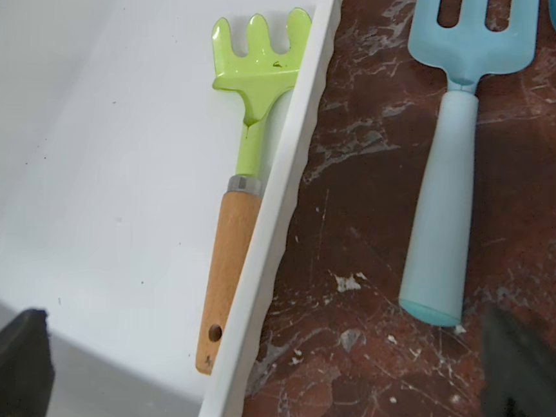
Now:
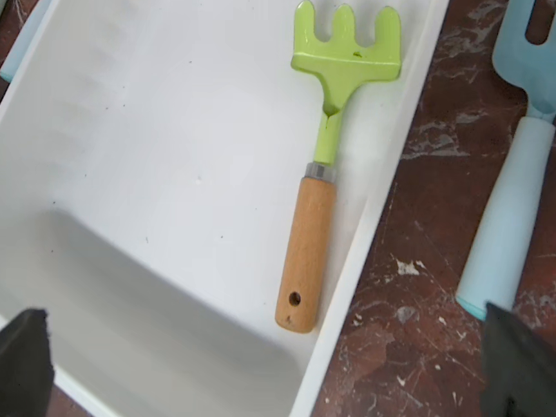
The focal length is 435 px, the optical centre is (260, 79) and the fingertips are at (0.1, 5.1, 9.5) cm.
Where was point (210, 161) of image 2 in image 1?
[130, 199]
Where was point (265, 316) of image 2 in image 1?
[186, 365]
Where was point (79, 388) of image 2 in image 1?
out of view
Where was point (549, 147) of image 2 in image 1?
[475, 119]
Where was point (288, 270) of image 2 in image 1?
[209, 300]
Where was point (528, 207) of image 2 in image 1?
[463, 185]
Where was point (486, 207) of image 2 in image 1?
[419, 195]
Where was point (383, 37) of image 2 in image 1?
[296, 40]
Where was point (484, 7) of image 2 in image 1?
[396, 5]
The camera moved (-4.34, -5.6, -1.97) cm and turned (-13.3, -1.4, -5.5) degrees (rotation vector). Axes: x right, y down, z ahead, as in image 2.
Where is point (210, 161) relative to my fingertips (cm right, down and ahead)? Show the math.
Match in image 1: (130, 199)
Lens distortion: small
Corrected for the turn = (130, 199) rotated by (13.3, 1.4, 5.5) degrees = (140, 83)
Disparity in y = 83 - 161 = -78 px
Pixels from centre = 83 - 79 = 4 px
Depth = (focal length * move down - pixels from centre * move ahead) / disparity = (435 * (-5.6) - 4 * (-1.97)) / (-78) = (-2436 - (-7.88)) / (-78) = -2428.12 / (-78) = 31.1 cm
Right of the camera ≈ -3.6 cm
Down from the camera ≈ 5.5 cm
Offset = (right, down, depth) - fingertips = (-3.6, 5.5, 31.1) - (0.1, 5.1, 9.5) = (-3.7, 0.4, 21.6) cm
Is that point where the fingertips would close? no
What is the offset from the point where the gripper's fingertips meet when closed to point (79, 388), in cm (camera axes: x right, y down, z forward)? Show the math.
Match in image 1: out of view, so can't triangulate
Depth by eye ≈ 21.7 cm
Right of the camera ≈ -9.0 cm
Down from the camera ≈ 14.4 cm
Offset = (right, down, depth) - fingertips = (-9.0, 14.4, 21.7) - (0.1, 5.1, 9.5) = (-9.1, 9.3, 12.2) cm
Is that point where the fingertips would close? no
